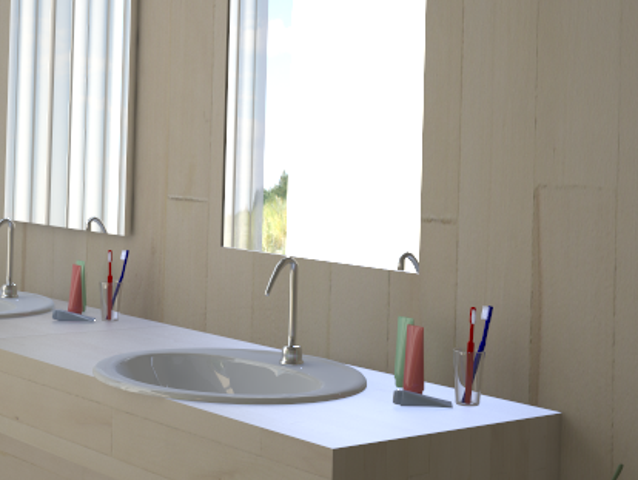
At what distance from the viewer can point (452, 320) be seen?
8.66ft

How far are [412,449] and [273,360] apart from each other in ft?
2.16

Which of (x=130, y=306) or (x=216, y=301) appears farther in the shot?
(x=130, y=306)

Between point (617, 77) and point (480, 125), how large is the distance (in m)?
0.32

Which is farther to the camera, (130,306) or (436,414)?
(130,306)

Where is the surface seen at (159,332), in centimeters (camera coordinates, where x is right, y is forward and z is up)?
(-38, 323, -22)

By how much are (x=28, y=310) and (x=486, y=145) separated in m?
1.41

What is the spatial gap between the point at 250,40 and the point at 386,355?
2.65 ft

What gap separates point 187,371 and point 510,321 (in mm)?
721

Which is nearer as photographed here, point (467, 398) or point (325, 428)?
point (325, 428)

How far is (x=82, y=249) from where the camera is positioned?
367 cm

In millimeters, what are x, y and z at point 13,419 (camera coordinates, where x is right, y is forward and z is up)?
(-641, 2875, -373)

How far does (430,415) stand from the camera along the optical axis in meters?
2.37

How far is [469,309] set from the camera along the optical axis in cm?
260

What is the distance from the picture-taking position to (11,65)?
12.9 ft

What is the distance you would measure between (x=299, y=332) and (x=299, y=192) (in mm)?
303

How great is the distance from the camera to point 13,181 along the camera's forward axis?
392cm

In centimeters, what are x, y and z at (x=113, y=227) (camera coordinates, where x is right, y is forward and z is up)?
(-53, 351, 3)

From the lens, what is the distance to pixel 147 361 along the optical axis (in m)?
2.84

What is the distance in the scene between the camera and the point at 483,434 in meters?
2.32

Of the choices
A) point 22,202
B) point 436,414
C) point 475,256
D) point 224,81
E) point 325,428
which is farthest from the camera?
point 22,202

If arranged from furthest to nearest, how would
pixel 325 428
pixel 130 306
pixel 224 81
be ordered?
pixel 130 306 → pixel 224 81 → pixel 325 428

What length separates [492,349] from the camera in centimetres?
256
